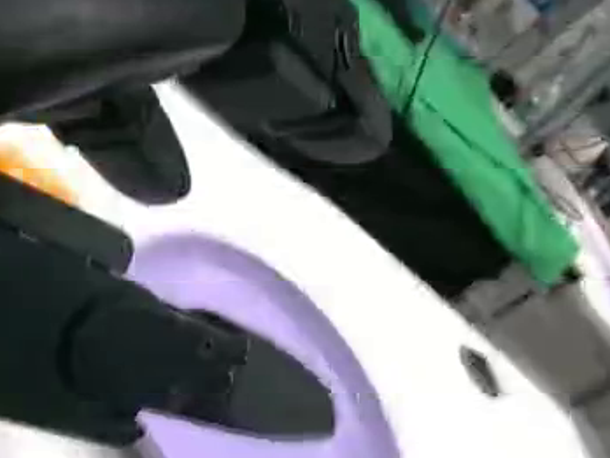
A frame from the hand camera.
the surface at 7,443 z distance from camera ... 24.6 centimetres.
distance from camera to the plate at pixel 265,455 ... 34.1 centimetres.
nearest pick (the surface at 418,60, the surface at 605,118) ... The surface at 418,60.
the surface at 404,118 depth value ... 80.2 centimetres.
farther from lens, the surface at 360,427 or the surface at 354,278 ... The surface at 354,278.
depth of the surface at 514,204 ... 84.6 centimetres.
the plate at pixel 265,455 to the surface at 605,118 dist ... 113.3 centimetres.
